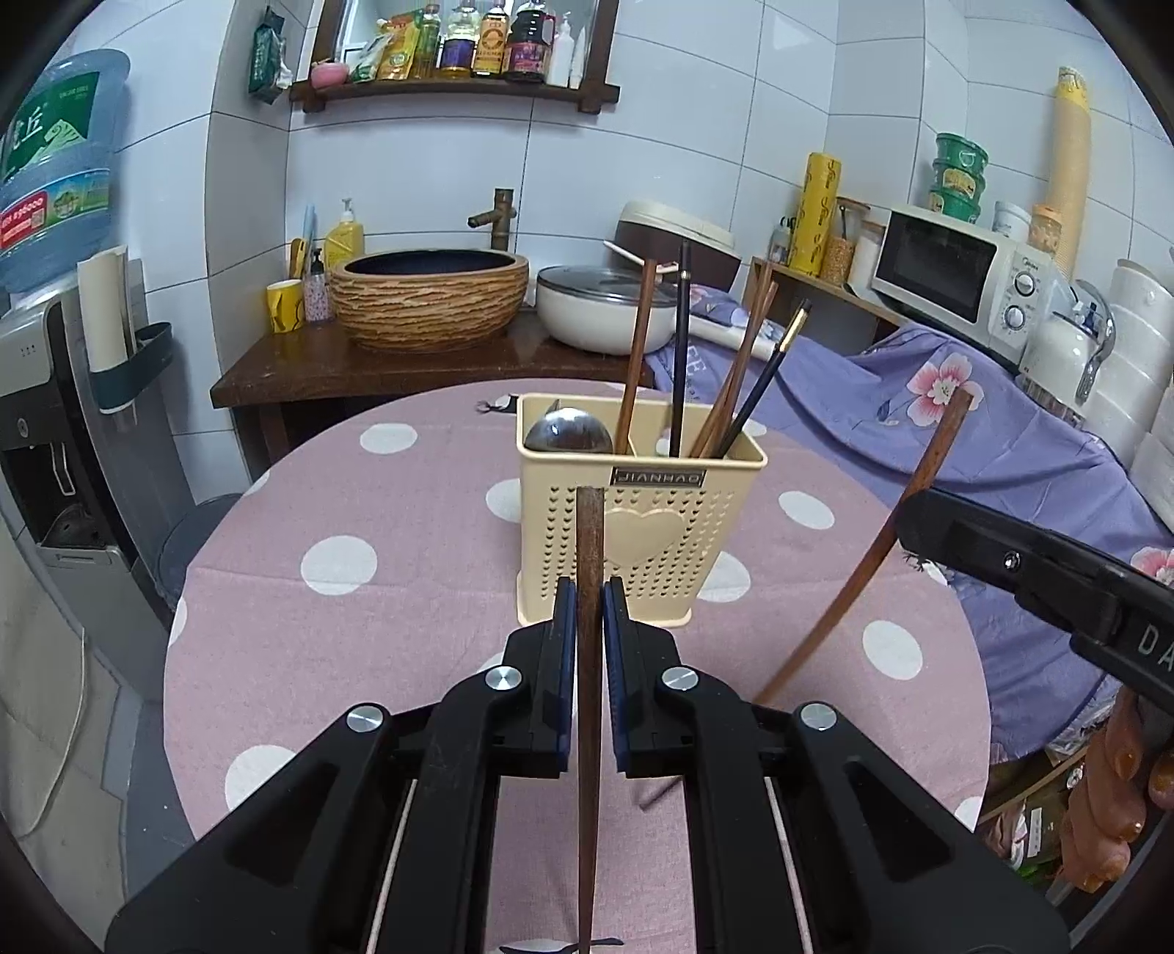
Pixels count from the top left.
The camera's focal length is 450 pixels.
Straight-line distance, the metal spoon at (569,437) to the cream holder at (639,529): 0.072m.
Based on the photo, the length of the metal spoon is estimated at 0.041m.
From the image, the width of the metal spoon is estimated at 0.024m.
